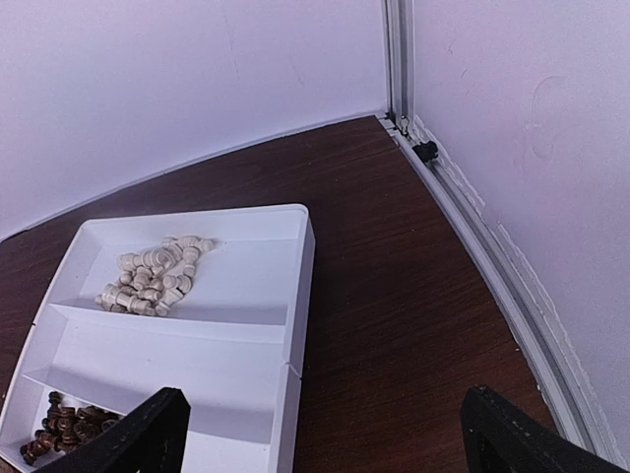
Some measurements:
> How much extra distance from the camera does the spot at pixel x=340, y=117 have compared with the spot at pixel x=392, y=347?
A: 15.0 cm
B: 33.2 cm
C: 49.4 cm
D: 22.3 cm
D
